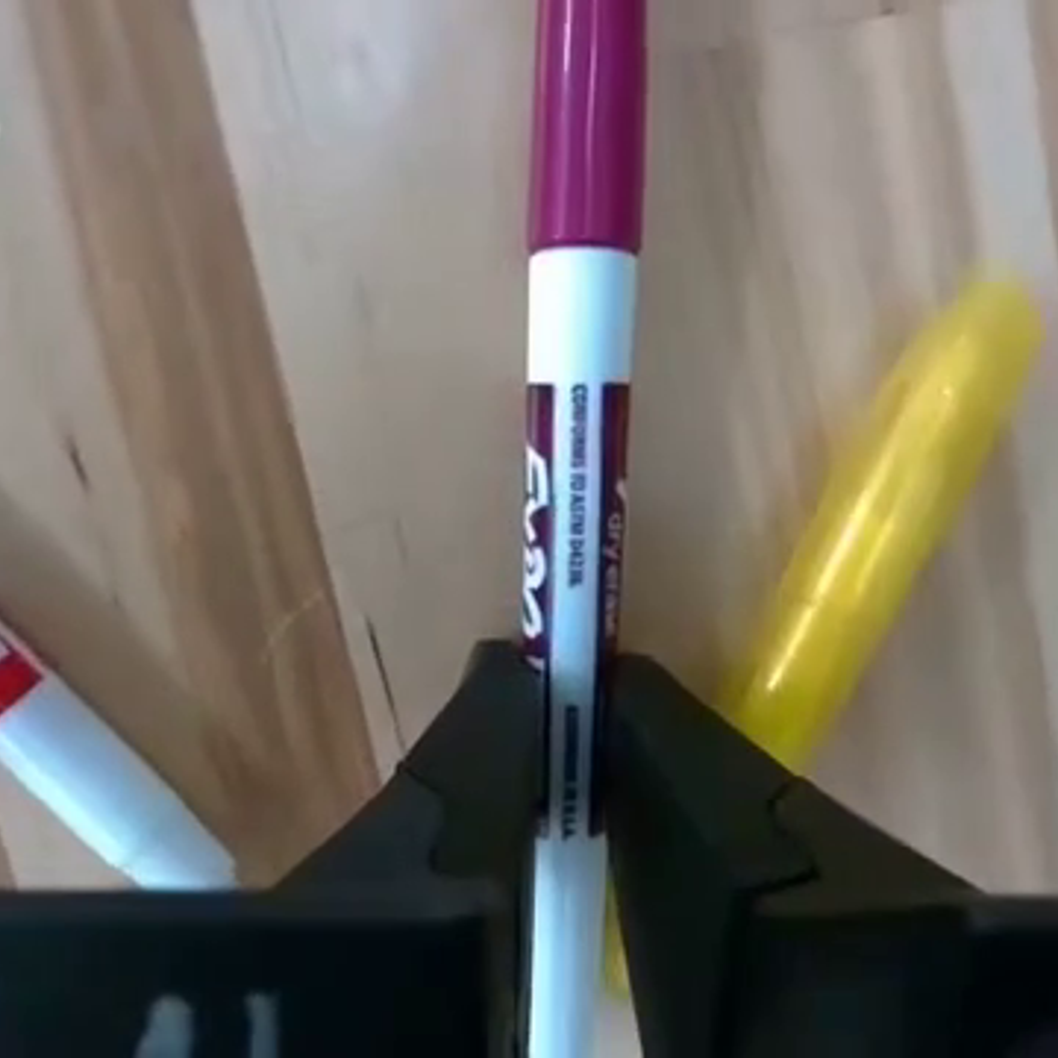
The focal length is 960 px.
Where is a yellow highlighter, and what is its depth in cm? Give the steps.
Pixel: (877, 527)
Edge pixels: (824, 479), (939, 545)
Apparent span = √((939 - 824)² + (545 - 479)²) = 133 px
Physical span ≈ 1.4 cm
Distance from the camera = focal length × physical span / apparent span = 960 × 1.4 / 133 = 10.1 cm
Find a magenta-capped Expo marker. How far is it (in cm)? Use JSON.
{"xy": [580, 324], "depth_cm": 9.0}
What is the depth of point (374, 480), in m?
0.105
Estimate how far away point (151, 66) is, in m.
0.098
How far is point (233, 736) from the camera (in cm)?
10.8
